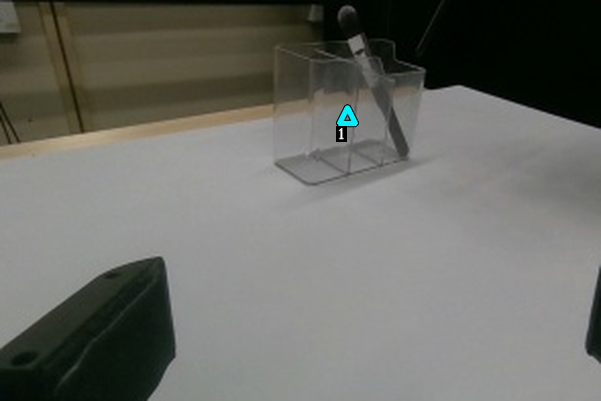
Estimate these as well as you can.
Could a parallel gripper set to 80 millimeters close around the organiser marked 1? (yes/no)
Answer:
No.
